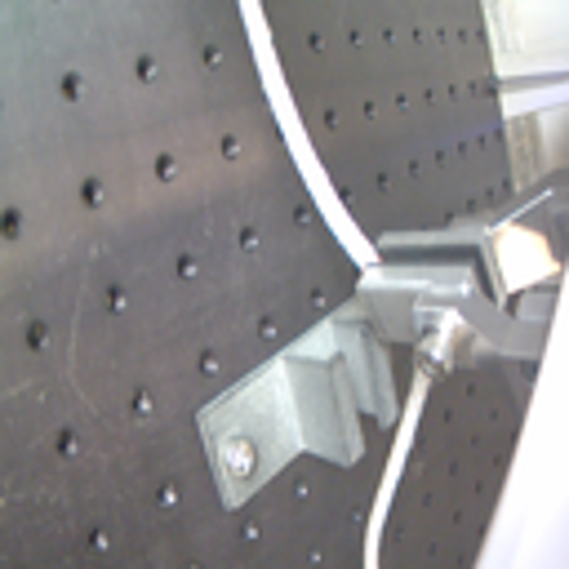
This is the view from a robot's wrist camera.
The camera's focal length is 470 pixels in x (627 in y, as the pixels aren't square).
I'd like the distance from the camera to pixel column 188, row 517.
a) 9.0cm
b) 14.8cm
b
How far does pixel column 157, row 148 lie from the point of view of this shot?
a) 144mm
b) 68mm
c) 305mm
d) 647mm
a
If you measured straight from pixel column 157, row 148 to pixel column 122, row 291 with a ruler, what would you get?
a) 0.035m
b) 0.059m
a
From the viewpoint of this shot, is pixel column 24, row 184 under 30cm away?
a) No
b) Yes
b
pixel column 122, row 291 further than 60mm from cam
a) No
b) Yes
b
